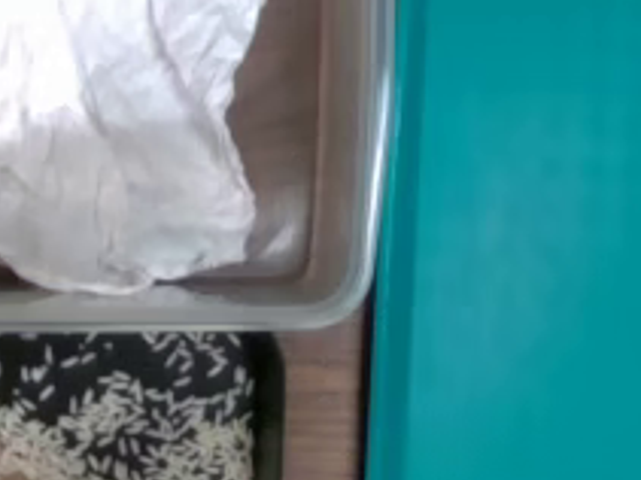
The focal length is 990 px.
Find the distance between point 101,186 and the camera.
Around 0.378 m.
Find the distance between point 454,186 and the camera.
Around 0.405 m.
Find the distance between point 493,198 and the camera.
Around 0.406 m.
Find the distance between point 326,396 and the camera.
Around 0.399 m.
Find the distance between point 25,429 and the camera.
Around 0.387 m.
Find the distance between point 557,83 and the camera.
Around 0.410 m.
